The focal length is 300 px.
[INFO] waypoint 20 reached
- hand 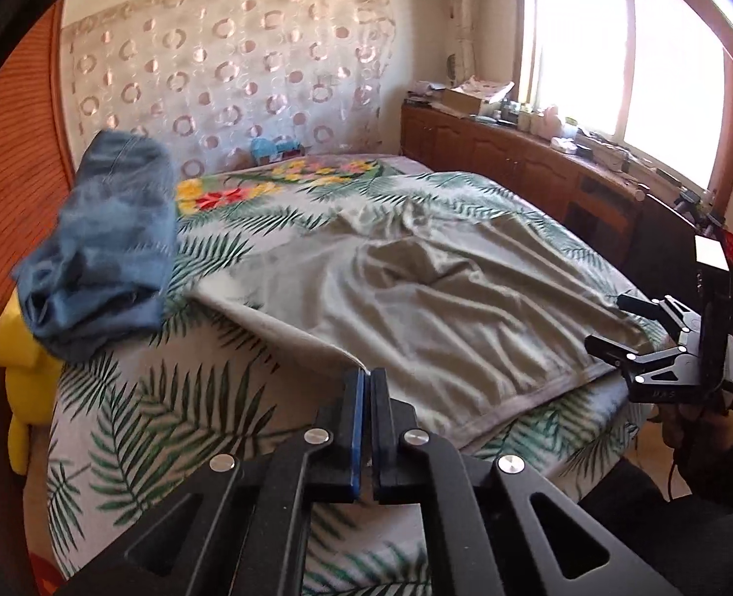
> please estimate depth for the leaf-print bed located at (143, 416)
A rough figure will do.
6 inches.
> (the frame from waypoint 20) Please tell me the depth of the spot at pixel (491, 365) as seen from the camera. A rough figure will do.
8 inches.
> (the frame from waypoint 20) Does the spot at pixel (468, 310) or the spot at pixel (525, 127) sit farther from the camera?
The spot at pixel (525, 127).
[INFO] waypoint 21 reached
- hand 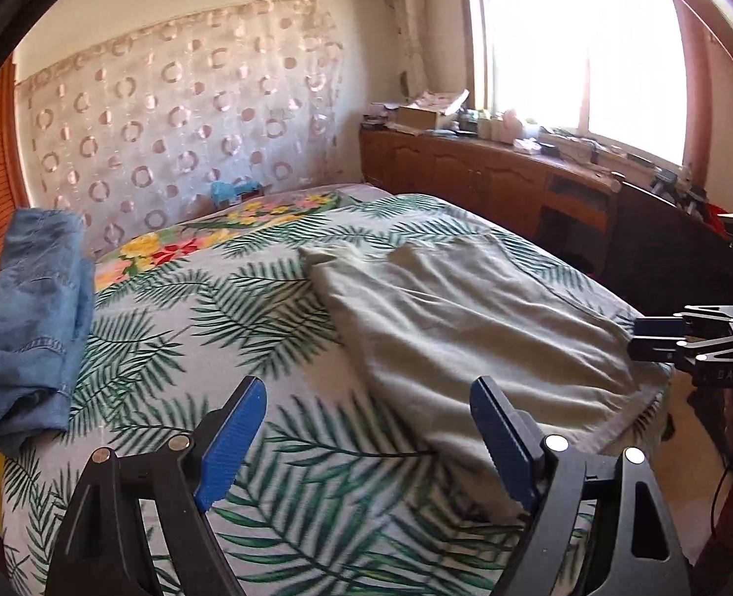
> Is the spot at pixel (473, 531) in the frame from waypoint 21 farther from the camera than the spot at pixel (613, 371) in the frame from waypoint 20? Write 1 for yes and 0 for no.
0
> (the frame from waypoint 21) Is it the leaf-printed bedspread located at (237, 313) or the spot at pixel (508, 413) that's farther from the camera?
The leaf-printed bedspread located at (237, 313).
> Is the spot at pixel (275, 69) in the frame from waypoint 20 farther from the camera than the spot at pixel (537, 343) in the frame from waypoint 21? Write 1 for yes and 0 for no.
1
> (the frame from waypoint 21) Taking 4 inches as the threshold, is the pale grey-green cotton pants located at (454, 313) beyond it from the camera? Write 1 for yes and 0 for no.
1
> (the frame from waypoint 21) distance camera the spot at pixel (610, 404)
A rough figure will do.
6 inches.
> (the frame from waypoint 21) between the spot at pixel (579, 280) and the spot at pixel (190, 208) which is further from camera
The spot at pixel (190, 208).
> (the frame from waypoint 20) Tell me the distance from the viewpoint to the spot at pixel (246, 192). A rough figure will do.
42 inches.
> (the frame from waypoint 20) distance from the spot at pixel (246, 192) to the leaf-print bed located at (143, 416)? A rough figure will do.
42 inches.
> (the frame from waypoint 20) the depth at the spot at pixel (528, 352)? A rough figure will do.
8 inches.
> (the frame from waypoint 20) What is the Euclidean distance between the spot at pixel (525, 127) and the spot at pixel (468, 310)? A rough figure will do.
74 inches.
